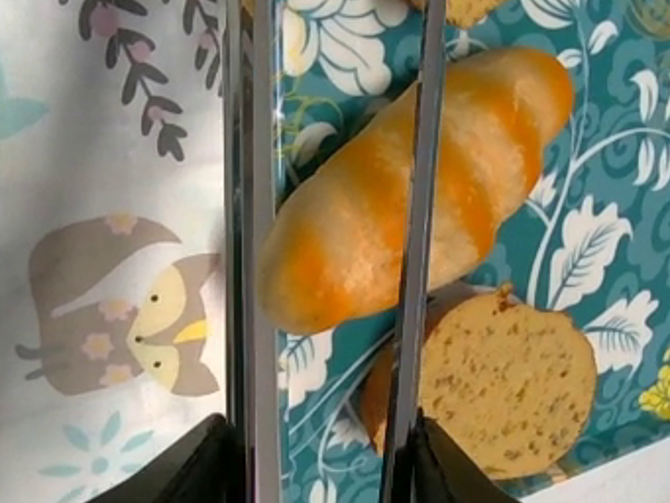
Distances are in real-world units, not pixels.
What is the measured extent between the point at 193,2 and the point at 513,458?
214mm

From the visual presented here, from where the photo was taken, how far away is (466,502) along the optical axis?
0.312ft

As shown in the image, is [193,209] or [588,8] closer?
[193,209]

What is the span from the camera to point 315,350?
27.6cm

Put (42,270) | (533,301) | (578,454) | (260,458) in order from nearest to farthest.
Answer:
(42,270) < (260,458) < (533,301) < (578,454)

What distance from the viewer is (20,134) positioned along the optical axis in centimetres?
20.8

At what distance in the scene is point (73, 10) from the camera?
0.207m

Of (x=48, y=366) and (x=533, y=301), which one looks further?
(x=533, y=301)

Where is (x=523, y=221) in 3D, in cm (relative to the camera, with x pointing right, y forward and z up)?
(7.5, 30.9, 1.2)

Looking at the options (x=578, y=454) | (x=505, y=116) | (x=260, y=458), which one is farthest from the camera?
(x=578, y=454)

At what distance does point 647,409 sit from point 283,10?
291 mm

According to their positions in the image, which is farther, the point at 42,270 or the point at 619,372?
the point at 619,372

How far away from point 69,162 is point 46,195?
0.011 metres

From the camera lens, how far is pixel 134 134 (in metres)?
0.223

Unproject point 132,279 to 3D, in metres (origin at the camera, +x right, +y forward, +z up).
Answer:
(-0.061, 0.236, -0.009)

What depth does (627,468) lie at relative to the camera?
1.368 ft

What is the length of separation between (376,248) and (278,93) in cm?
5.6

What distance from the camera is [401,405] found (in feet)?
0.435

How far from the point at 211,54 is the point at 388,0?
0.197 ft

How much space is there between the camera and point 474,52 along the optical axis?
0.890 ft

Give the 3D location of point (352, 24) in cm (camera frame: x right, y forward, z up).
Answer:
(0.6, 24.6, 6.9)

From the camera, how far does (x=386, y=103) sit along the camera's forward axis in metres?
0.260
